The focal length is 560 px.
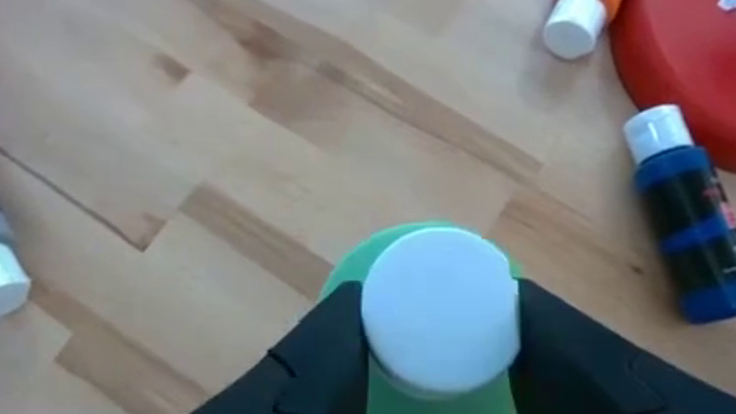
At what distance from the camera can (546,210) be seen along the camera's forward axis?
0.878 feet

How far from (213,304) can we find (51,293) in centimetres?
7.2

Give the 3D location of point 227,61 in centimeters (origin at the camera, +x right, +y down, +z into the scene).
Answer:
(-7.2, -7.5, 29.7)

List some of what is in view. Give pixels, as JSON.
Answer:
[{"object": "green bottle", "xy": [433, 401]}]

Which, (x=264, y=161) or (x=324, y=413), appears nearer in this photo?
(x=324, y=413)

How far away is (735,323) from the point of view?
0.248 m

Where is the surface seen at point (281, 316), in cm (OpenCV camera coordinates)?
(-3.8, 4.8, 25.1)

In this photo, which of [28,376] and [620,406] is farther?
[28,376]

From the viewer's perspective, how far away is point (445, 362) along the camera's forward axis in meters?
0.088

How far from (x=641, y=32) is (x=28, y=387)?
0.325m

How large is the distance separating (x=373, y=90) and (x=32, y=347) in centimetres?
19.5

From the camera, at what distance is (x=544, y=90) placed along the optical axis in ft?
0.952

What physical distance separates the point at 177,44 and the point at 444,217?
0.166 metres

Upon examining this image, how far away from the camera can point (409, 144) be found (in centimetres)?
28.0

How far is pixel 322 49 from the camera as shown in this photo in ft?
0.983

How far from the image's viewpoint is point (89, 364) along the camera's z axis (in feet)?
0.802

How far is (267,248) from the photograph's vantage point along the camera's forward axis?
0.262 m

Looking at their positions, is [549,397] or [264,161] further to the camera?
[264,161]
